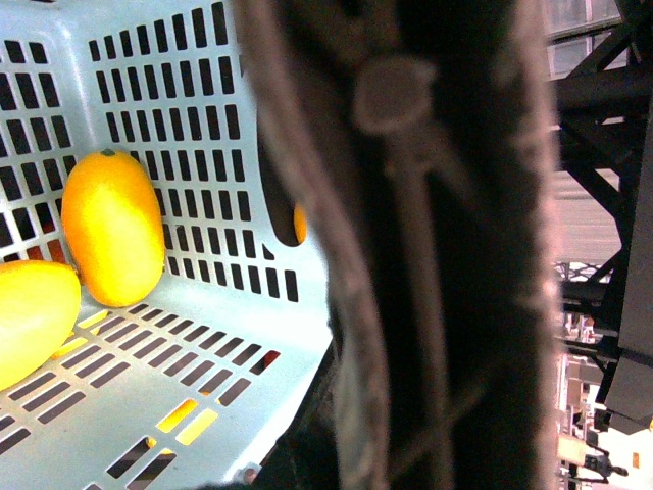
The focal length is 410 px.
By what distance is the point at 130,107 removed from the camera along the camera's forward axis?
0.279 meters

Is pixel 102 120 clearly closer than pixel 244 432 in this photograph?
No

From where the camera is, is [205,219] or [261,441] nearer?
[261,441]

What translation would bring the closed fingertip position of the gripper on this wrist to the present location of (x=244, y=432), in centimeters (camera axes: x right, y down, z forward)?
(-5.1, 7.2, 10.6)

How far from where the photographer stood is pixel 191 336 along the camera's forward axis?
275mm

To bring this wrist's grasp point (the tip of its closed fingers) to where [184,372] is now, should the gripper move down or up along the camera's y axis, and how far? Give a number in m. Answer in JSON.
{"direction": "down", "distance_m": 0.053}

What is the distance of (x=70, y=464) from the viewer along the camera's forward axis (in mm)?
193

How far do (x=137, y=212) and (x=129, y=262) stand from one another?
0.114 feet

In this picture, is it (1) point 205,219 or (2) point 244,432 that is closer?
(2) point 244,432

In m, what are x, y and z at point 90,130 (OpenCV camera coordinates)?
(-0.172, -0.088, 0.295)

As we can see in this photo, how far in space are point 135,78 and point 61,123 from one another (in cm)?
6.2

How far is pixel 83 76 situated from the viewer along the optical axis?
0.925 ft

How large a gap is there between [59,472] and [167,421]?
0.050 metres

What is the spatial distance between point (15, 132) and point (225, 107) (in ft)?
0.443

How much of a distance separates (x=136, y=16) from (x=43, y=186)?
0.127 m

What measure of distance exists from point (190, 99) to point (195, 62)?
2.2 cm

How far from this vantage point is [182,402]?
8.91 inches

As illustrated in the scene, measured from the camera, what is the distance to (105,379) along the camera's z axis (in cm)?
24.1

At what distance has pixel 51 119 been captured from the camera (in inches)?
10.70

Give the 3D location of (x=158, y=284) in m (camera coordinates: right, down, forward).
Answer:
(-0.133, 0.027, 0.324)

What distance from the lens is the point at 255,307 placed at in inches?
11.64

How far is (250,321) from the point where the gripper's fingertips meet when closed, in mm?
199

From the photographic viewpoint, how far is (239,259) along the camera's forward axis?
291mm

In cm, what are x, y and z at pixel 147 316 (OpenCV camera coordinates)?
(-13.0, 4.8, 29.6)
